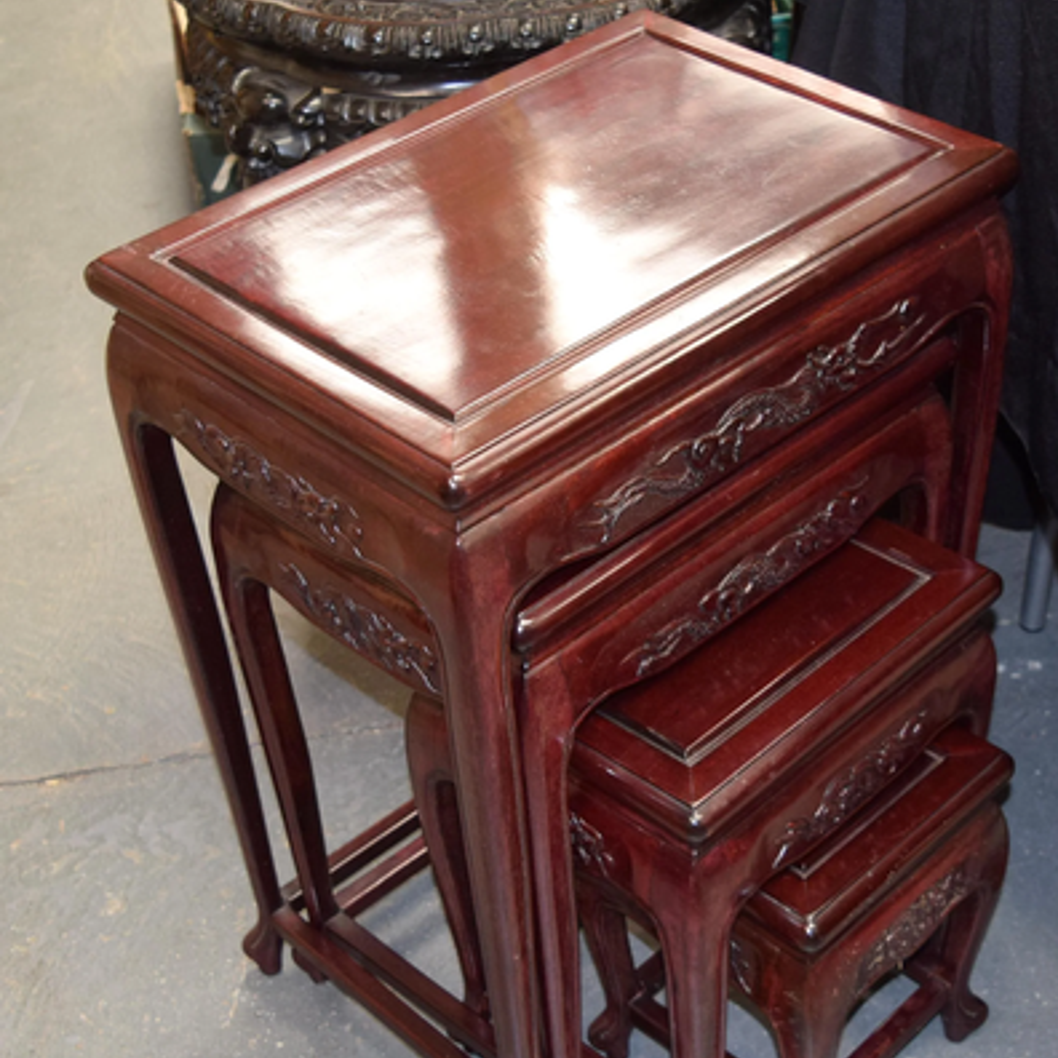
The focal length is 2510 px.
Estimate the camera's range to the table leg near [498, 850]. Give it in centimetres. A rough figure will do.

166 centimetres

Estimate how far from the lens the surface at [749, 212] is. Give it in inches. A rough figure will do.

67 inches

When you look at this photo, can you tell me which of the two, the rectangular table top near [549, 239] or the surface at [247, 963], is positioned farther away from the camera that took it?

The surface at [247, 963]

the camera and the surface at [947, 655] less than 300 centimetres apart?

Yes

